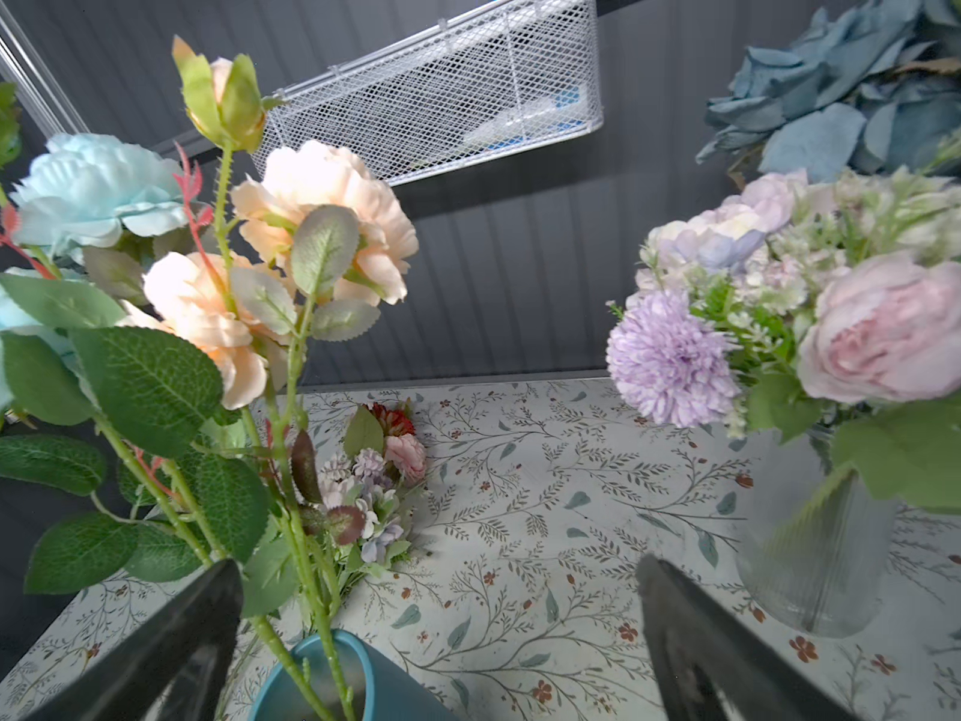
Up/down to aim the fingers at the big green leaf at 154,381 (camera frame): up
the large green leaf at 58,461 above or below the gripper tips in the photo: above
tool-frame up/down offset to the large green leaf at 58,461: 3.6 cm down
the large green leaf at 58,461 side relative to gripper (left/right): left
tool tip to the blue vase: 16.5 cm
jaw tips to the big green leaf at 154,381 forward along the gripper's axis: 5.3 cm
